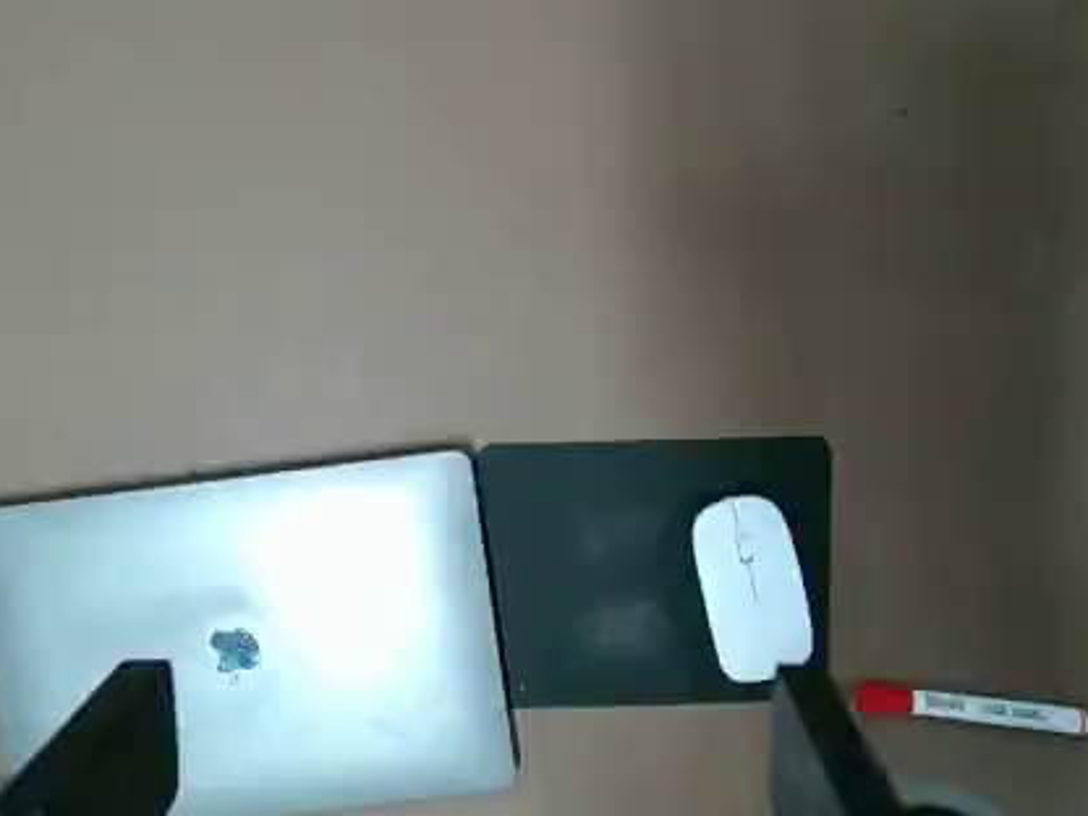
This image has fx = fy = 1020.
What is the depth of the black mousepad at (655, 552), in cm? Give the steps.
Actual span ≈ 15.9 cm
Opposite edges: (653, 444), (660, 702)
Apparent span = √((660 − 653)² + (702 − 444)²) = 258 px
Distance from the camera = focal length × actual span / apparent span = 1020 × 15.9 / 258 = 62.9 cm
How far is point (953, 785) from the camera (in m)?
0.62
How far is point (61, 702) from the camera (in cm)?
60.2
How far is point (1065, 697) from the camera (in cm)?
61.4
